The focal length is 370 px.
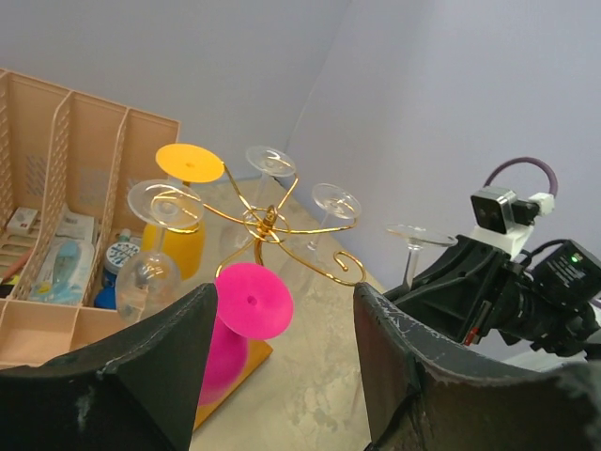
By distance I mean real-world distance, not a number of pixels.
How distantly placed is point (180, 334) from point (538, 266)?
0.393 m

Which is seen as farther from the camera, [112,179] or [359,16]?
[359,16]

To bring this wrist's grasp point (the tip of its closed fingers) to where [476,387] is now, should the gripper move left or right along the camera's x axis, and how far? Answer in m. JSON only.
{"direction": "right", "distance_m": 0.030}

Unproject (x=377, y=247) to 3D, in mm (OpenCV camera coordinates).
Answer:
(198, 51, 997)

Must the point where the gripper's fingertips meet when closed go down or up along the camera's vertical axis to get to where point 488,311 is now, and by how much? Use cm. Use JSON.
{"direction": "down", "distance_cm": 5.5}

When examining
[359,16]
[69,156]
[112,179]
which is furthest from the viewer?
[359,16]

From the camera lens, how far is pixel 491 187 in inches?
15.22

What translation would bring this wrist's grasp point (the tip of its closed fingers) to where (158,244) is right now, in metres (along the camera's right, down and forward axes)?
(-0.142, -0.009, 0.223)

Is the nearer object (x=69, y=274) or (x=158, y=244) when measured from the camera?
(x=158, y=244)

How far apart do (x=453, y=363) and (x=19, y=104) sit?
0.699 m

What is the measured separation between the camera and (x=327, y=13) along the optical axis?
90.3 centimetres

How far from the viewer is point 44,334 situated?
509mm

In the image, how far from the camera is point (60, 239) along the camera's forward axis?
0.623m

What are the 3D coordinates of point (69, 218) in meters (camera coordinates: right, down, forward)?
(-0.434, -0.019, 0.668)

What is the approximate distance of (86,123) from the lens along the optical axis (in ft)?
1.908

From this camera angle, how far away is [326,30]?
36.98 inches

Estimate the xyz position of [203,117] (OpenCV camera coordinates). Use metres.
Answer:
(-0.244, -0.265, 0.871)

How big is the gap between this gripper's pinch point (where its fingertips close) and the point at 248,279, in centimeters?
18.6

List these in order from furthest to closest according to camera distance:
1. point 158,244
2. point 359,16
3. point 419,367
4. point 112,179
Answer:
point 359,16, point 112,179, point 158,244, point 419,367

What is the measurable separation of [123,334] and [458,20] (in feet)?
2.964

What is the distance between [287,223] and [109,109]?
536 mm

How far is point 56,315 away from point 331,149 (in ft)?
2.526

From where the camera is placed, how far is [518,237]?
1.176 feet

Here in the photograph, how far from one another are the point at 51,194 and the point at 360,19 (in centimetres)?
79.8

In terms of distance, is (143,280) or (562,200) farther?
(562,200)

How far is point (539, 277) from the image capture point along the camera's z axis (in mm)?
372

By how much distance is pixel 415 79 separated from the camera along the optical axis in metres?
0.850
